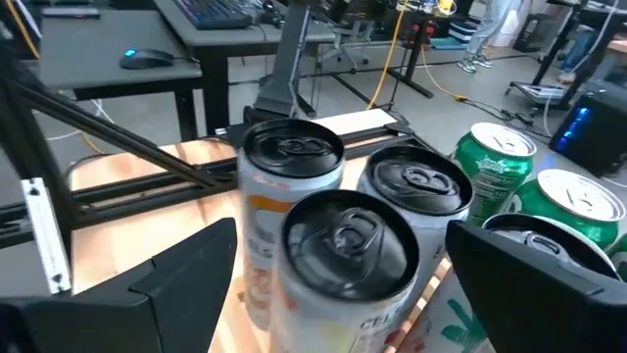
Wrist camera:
| distance from camera to the surface at [193, 147] (inches) | 27.1 |
| closer: the surface at [593, 287] or the surface at [486, 321] | surface at [593, 287] |
| the surface at [130, 114] to the surface at [486, 321] straight line (inches) | 102.5 |
| larger camera distance the surface at [575, 218] or the surface at [130, 114] | surface at [130, 114] |
